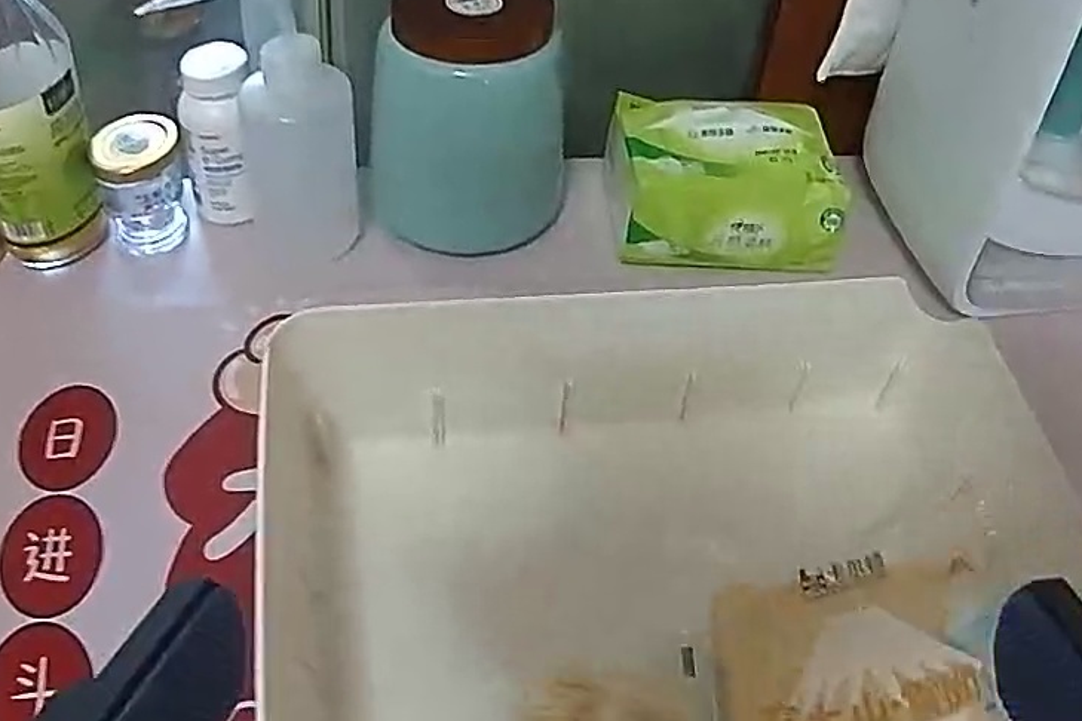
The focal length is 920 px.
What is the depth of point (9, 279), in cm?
45.0
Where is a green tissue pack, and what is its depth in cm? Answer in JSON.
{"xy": [719, 186], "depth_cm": 48.6}
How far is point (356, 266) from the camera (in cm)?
49.3
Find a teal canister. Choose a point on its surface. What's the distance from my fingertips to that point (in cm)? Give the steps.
Where the fingertips would meet: at (607, 568), depth ~ 13.1 cm
Teal canister: at (471, 58), depth ~ 42.6 cm
Forward = object depth - fingertip depth = 42.6 - 13.1 = 29.5 cm
Right of the fingertips ~ -6.7 cm
Down from the fingertips ~ -16.7 cm
Total distance = sqrt(forward**2 + right**2 + down**2) = sqrt(29.5**2 + (-6.7)**2 + (-16.7)**2) = 34.6 cm
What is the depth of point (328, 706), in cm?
31.2
